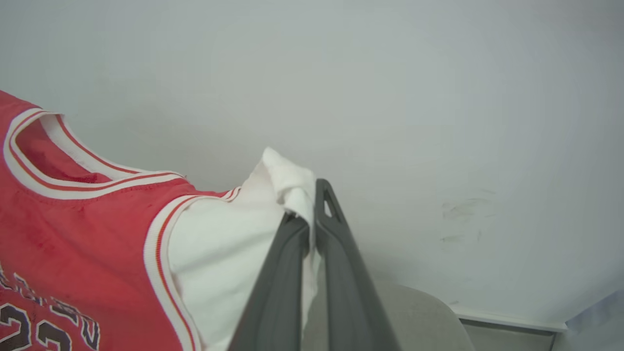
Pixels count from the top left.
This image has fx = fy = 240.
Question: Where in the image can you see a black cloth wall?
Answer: I can't answer that: there isn't a black cloth wall in the photo.

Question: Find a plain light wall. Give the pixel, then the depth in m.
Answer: <438, 97>, 0.401 metres

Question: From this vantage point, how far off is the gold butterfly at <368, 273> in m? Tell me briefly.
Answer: I don't see any gold butterfly in this image.

